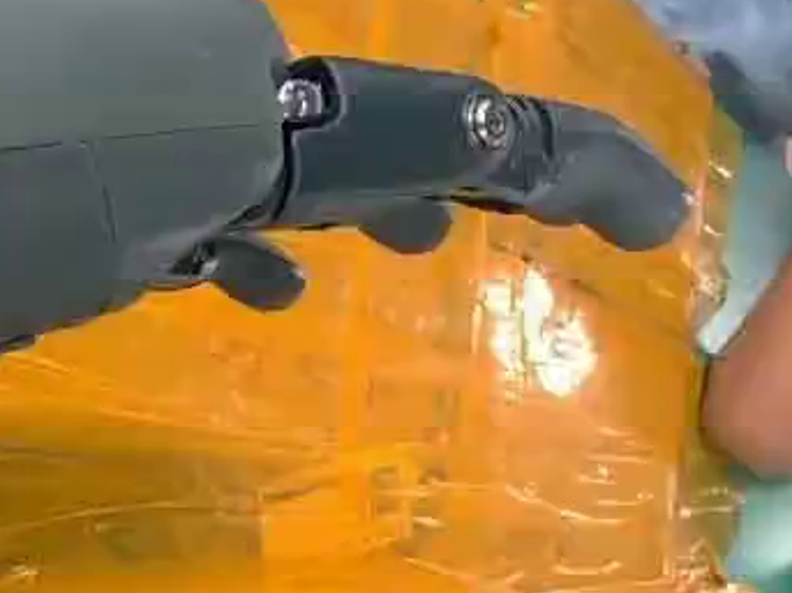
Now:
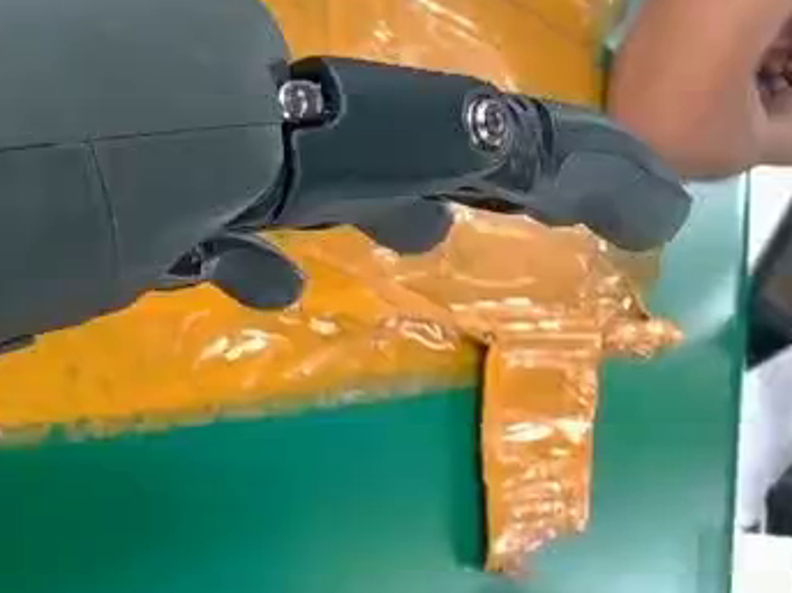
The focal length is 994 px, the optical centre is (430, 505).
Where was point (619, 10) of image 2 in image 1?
[717, 301]
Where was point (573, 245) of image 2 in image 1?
[661, 522]
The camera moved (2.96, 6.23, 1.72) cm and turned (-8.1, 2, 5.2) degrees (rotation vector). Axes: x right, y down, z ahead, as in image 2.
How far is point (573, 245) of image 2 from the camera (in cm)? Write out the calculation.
Same point in image 1: (661, 522)
Lens distortion: small
Corrected for the turn = (661, 522) rotated by (8.1, -2, -5.2) degrees = (621, 362)
Parallax in y = 362 - 245 = 117 px
Pixels from centre = 362 - 505 = -143 px
Depth = (focal length * move down - pixels from centre * move ahead) / parallax = (994 * 6.23 - (-143) * 1.72) / 117 = (6192.62 - (-245.96)) / 117 = 6438.58 / 117 = 55.0 cm
